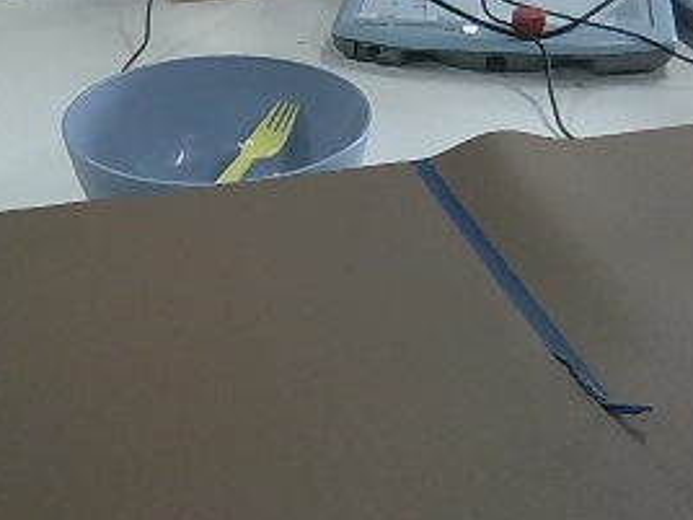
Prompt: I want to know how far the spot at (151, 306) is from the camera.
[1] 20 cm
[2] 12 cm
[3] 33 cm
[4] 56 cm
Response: 4

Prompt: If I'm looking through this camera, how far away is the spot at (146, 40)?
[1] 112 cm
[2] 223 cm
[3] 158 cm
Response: 1

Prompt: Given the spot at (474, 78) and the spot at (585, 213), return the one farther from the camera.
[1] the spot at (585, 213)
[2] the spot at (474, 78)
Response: 2

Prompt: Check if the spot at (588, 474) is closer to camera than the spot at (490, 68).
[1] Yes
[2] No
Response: 1

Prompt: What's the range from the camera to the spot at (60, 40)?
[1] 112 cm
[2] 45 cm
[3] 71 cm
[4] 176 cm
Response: 1

